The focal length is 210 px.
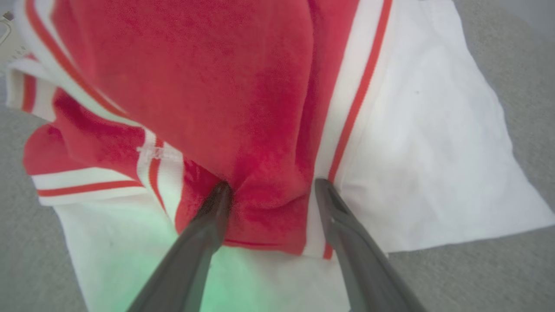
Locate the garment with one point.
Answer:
(243, 86)

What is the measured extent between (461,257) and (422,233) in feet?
0.082

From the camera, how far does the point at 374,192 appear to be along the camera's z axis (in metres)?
0.100

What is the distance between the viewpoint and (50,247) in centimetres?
11.5

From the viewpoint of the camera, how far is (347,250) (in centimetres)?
7.0

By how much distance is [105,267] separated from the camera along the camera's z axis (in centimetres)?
10.2

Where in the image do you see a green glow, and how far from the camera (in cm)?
(225,286), 9.9 cm

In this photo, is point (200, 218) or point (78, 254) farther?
point (78, 254)

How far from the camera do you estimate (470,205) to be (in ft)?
0.379

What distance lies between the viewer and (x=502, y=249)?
113 mm

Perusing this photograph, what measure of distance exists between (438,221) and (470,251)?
2.5cm

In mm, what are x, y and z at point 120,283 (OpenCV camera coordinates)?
(-75, 65, 100)

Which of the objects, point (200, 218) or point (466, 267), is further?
point (466, 267)

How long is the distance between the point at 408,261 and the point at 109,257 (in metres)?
0.151

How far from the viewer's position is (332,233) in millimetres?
78

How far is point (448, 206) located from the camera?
115 millimetres

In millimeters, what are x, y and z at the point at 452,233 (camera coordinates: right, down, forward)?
(97, 46, 114)

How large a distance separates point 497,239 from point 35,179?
243mm
